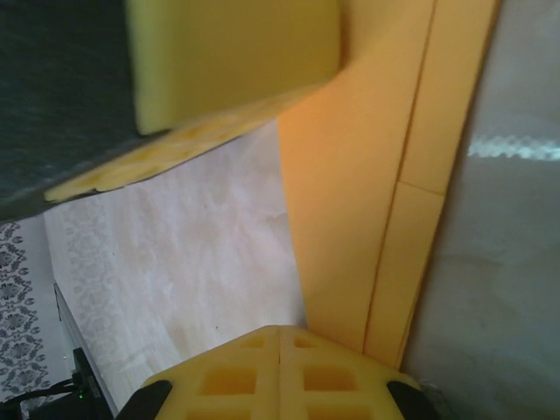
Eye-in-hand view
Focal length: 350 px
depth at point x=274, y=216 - 9.3 centimetres
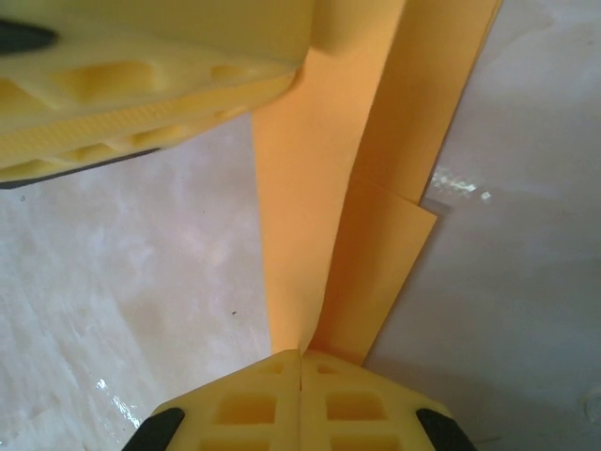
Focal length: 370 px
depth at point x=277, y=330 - 9.9 centimetres
